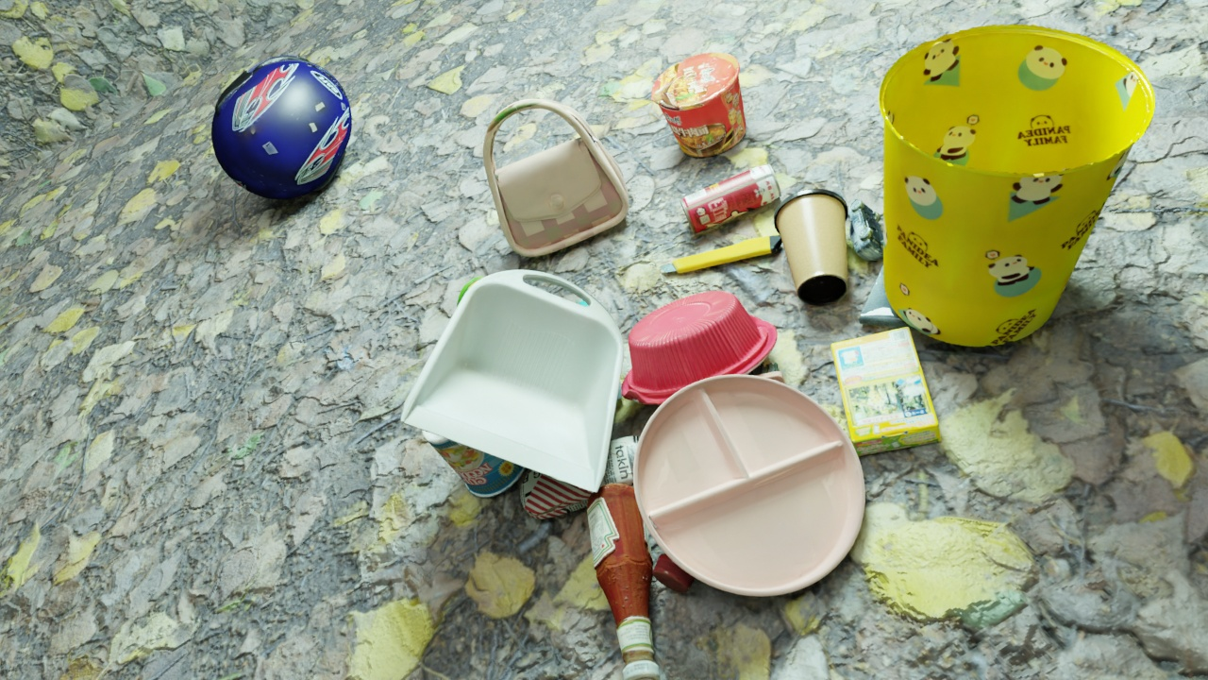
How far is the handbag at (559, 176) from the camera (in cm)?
125.9
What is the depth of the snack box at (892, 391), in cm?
92.5
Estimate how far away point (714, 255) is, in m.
1.16
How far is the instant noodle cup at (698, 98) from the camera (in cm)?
133.4
